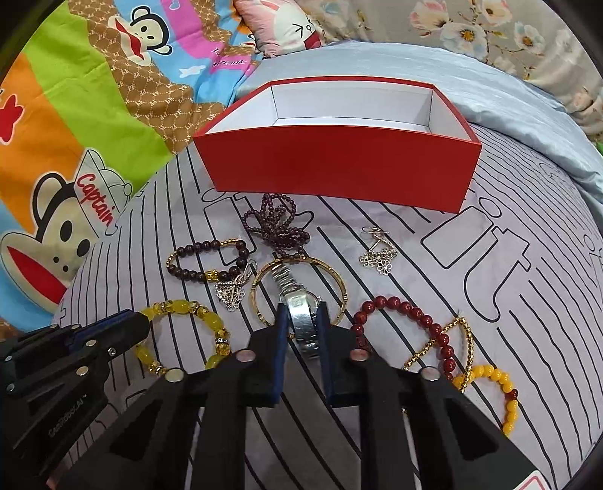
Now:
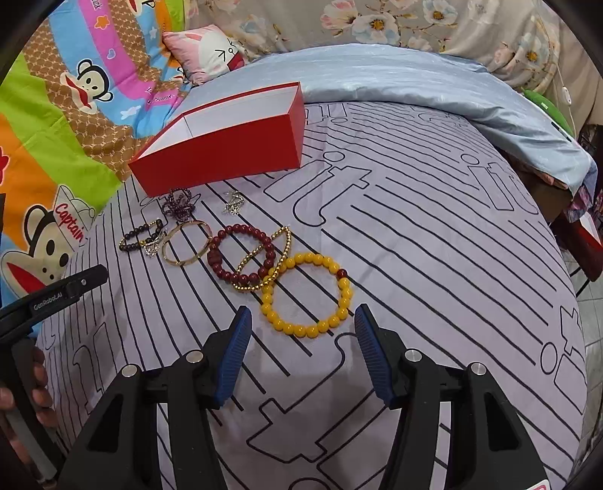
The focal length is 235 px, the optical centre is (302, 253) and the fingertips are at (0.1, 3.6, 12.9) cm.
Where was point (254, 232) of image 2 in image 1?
[417, 315]
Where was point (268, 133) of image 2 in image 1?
[434, 156]
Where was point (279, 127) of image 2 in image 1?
[458, 155]
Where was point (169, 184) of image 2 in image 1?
[252, 179]
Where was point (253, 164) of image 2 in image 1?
[397, 189]
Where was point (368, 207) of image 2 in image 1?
[534, 301]
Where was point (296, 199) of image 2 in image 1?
[466, 270]
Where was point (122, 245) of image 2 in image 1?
[172, 266]
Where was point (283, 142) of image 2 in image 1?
[455, 175]
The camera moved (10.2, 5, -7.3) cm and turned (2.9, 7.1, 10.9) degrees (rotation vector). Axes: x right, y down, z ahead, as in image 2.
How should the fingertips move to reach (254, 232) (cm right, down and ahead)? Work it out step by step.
Same point in image 1: (417, 315)
Lens distortion: too large to triangulate
Depth by eye ≈ 19.5 cm
Right of the camera = (x − centre x) × depth / focal length = (254 − 302) × 19.5 / 235 = -4.0 cm
Down from the camera = (y − centre y) × depth / focal length = (232 − 253) × 19.5 / 235 = -1.7 cm
Offset = (right, down, depth) − fingertips = (-4.0, -1.7, 19.5) − (0.1, 3.6, 12.9) = (-4.1, -5.3, 6.6) cm
Between the fingers? no
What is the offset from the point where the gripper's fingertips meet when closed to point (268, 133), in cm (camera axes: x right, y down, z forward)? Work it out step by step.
Same point in image 1: (434, 156)
Lens distortion: too large to triangulate
Depth by eye ≈ 21.3 cm
Right of the camera ≈ -3.5 cm
Down from the camera ≈ -12.1 cm
Offset = (right, down, depth) − fingertips = (-3.5, -12.1, 21.3) − (0.1, 3.6, 12.9) = (-3.6, -15.7, 8.4) cm
Between the fingers? no
